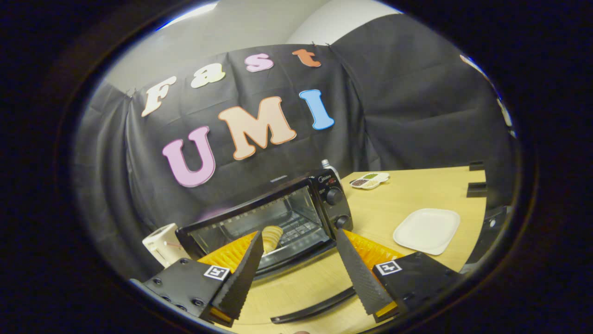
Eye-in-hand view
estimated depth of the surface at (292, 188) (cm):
26.6
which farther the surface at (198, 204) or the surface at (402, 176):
surface at (198, 204)
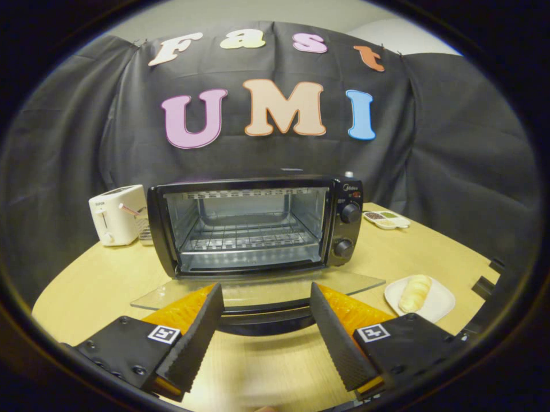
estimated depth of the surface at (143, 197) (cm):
49.0
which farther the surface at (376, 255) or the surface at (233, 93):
surface at (233, 93)
